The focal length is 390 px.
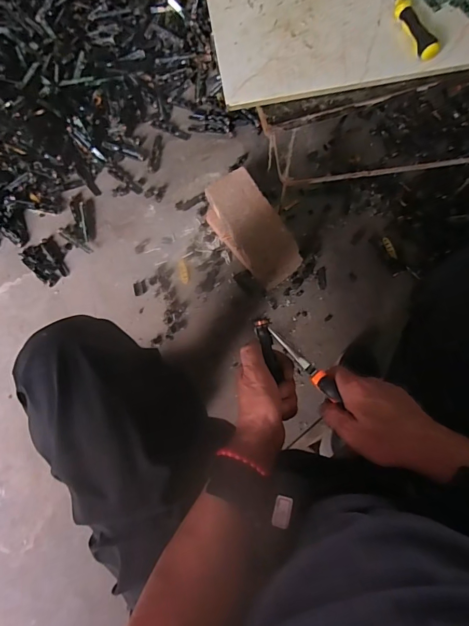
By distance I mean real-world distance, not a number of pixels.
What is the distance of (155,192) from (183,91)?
10.50 inches

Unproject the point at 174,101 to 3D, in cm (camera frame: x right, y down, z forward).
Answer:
(-14.4, -50.8, 93.4)

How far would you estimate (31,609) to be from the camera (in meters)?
0.714

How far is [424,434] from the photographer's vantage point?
327 mm

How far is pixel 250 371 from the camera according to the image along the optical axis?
15.05 inches

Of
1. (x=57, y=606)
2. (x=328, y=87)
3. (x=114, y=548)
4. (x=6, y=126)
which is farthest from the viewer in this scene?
(x=6, y=126)

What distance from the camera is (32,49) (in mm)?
924

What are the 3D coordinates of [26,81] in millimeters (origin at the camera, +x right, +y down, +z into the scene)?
(-463, -516, 863)

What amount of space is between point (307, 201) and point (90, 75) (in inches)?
22.71

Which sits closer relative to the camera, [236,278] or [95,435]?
[95,435]

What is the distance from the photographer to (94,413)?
341mm

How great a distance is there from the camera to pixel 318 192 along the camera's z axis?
0.883 meters

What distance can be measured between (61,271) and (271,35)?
62.6 cm

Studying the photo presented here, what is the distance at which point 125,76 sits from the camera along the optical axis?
910 mm

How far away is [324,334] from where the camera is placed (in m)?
0.817

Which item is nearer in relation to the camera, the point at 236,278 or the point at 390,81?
the point at 390,81

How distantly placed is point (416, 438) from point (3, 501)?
2.570 feet

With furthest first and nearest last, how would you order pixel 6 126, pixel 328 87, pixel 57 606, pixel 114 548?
pixel 6 126, pixel 57 606, pixel 328 87, pixel 114 548

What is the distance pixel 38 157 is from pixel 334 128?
0.678m

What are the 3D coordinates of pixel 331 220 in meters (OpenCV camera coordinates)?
(0.217, -0.207, 0.871)

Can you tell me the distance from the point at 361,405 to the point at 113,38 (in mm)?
1029

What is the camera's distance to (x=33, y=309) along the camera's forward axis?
33.24 inches

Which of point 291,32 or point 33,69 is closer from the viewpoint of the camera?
point 291,32
